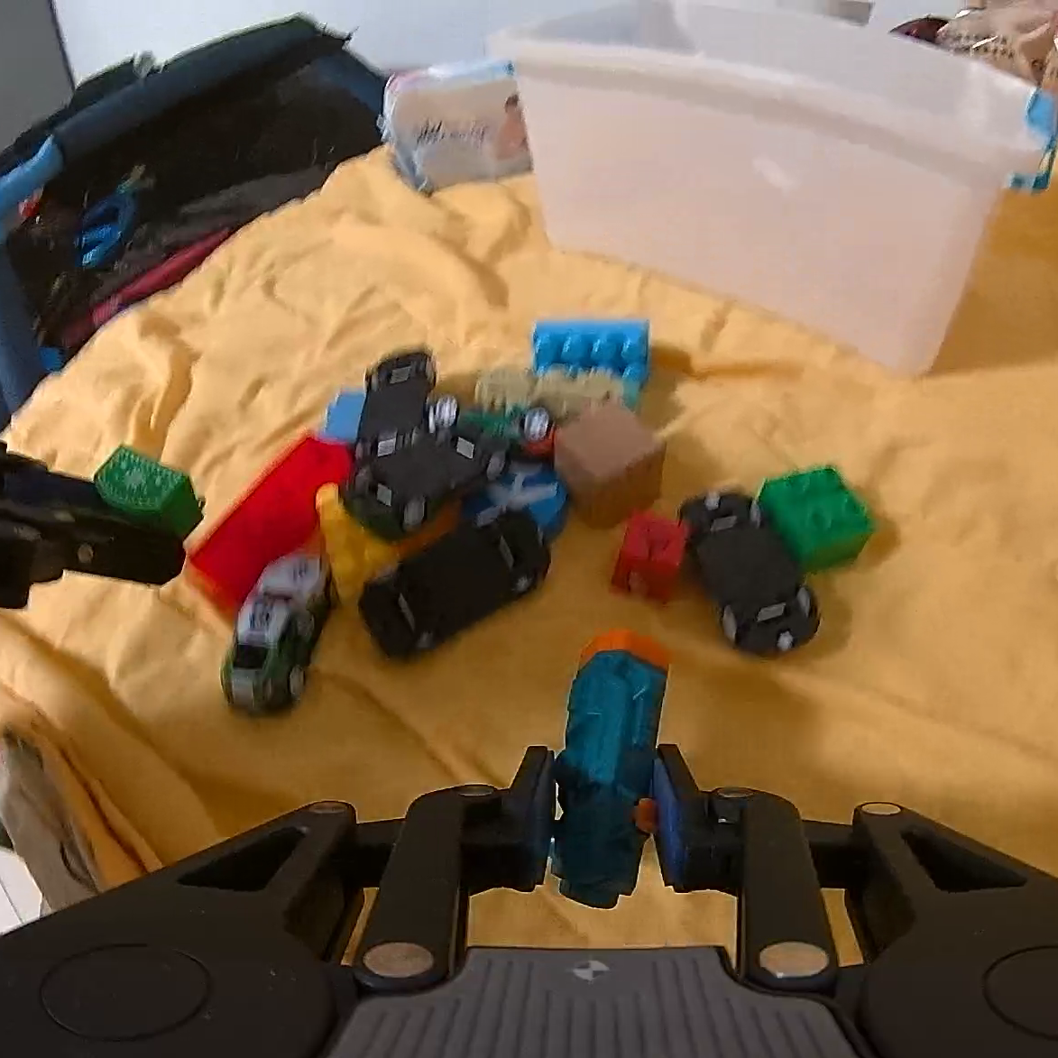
Using column numbers that increase to the right, is the column of the green brick near (x=817, y=515) the smaller number compared with the brown cube near (x=610, y=461)?
=> no
Of the two sideways gaps around the green brick near (x=817, y=515), is the gap to the left border the larger one?
=> yes
To set a cup at the far right of the pair in the image, next to which object should it go, the green-white car near (x=280, y=632) or the black car near (x=456, y=583)?
=> the black car
If this image were projected onto a thin translucent screen, which side of the brown cube near (x=610, y=461) would the red brick near (x=271, y=519) seem to be on, left or right, to someone standing behind the screen?
=> right
